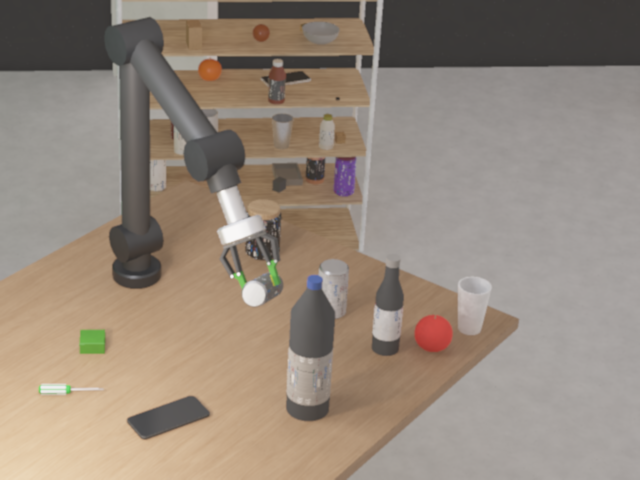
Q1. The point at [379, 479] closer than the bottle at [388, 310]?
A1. no

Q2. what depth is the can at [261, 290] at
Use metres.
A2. 2.80

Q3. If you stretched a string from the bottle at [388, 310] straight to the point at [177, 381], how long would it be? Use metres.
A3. 0.47

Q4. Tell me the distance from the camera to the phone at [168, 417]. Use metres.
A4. 2.83

